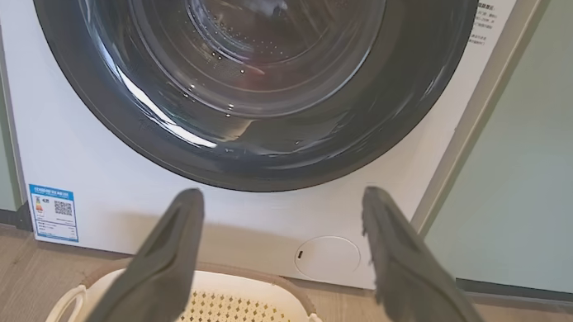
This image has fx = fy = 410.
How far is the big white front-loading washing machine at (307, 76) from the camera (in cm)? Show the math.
True size ~ 62.1 cm
Endpoints: (5, 76), (479, 76)
Apparent size = 479 - 5 = 474 px
Depth = focal length * true size / apparent size = 410 * 62.1 / 474 = 53.7 cm
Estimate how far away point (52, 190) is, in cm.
62.6
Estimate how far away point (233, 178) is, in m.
0.56
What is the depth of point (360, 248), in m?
0.69
